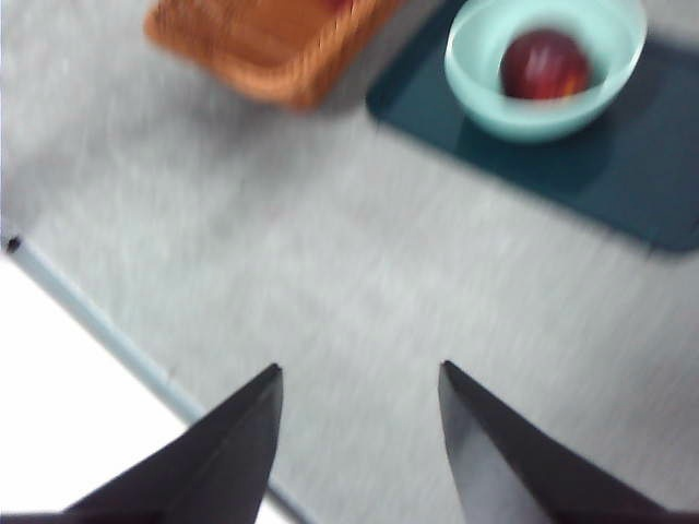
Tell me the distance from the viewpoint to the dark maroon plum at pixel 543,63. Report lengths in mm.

325 millimeters

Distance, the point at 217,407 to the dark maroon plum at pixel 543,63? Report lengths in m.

0.315 meters

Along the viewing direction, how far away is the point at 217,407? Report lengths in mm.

98 millimeters

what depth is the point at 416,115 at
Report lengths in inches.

15.3 inches

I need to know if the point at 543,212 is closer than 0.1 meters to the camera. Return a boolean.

False

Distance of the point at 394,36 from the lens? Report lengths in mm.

432 millimeters

